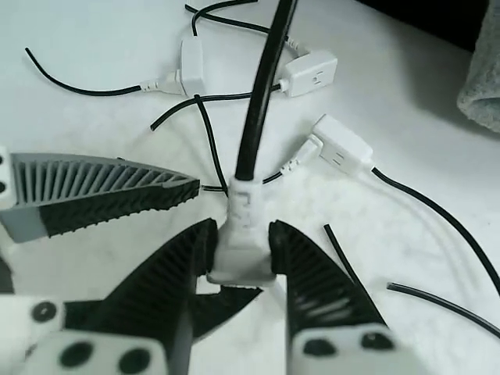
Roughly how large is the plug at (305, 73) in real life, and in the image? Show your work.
Real size: about 5.5 cm
Opposite edges: (280, 84), (337, 61)
Apparent size = sqrt((337 - 280)^2 + (84 - 61)^2) = 61 px
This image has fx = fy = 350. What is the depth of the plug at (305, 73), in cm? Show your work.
Distance = focal length * real size / apparent size = 350 * 5.5 / 61 = 31.6 cm
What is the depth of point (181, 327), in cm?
8.6
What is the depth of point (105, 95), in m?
0.34
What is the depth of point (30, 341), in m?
0.09
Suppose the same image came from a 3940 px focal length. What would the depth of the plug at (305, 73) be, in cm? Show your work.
Distance = focal length * real size / apparent size = 3940 * 5.5 / 61 = 355.2 cm
